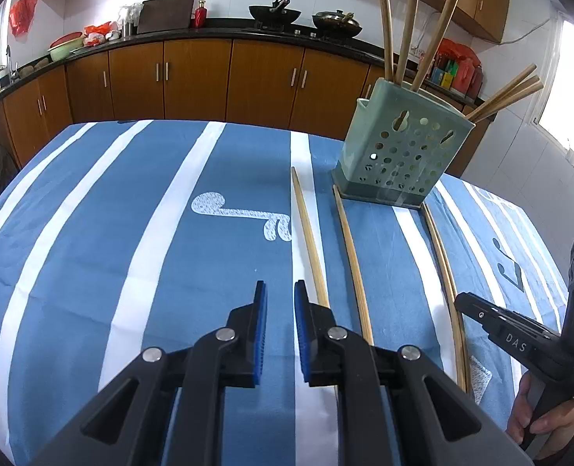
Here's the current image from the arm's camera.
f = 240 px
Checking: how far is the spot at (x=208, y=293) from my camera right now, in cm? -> ~16.7 centimetres.
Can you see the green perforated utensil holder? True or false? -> True.
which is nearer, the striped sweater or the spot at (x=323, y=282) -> Not in view.
